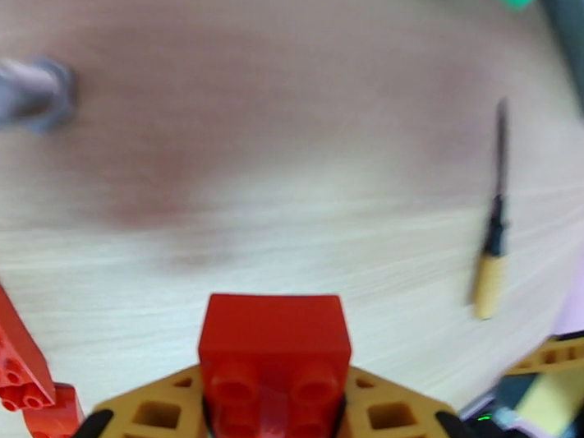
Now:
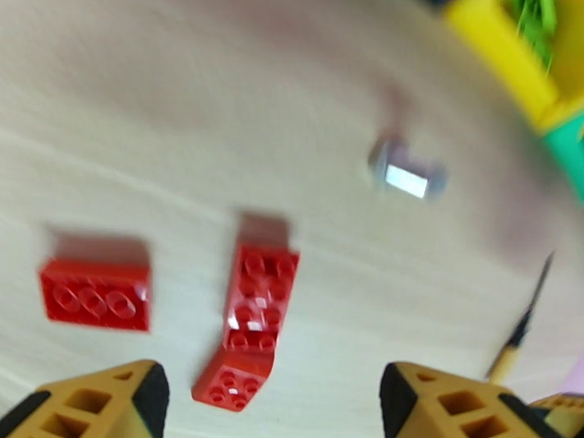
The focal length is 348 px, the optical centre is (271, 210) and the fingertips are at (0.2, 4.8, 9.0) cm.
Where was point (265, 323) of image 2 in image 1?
[17, 376]
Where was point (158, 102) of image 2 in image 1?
out of view
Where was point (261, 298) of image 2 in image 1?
out of view
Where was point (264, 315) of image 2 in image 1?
[9, 369]
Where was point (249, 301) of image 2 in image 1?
out of view
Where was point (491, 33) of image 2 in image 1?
out of view
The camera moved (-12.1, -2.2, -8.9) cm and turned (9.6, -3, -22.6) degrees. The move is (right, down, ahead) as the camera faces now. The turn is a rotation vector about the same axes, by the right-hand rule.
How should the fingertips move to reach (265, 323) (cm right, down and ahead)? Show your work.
In image 1: (17, 376)
Lens distortion: too large to triangulate
Estimated depth ~ 18.0 cm
Right of the camera ~ -0.3 cm
Down from the camera ~ 6.0 cm
Offset = (right, down, depth) - fingertips = (-0.3, 6.0, 18.0) - (0.2, 4.8, 9.0) = (-0.5, 1.2, 9.0) cm
If I closed now, would that point be between the fingertips? no
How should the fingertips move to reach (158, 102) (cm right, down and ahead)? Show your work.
In image 1: out of view, so can't triangulate
Estimated depth ~ 15.9 cm
Right of the camera ~ -5.6 cm
Down from the camera ~ -5.4 cm
Offset = (right, down, depth) - fingertips = (-5.6, -5.4, 15.9) - (0.2, 4.8, 9.0) = (-5.8, -10.2, 6.9) cm
If I closed now, would that point be between the fingertips? no
